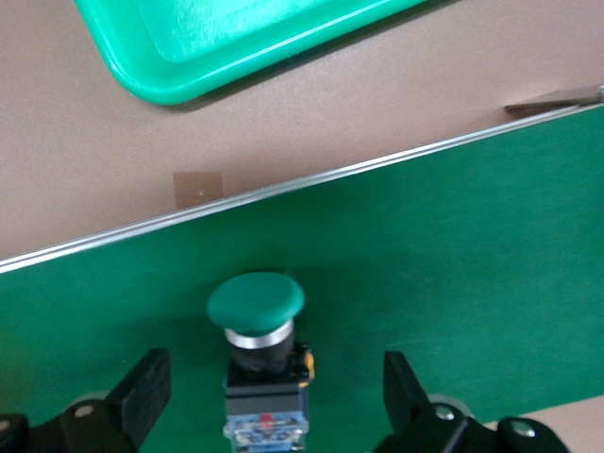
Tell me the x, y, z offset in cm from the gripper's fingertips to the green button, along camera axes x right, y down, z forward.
-1.0, -3.0, -1.9

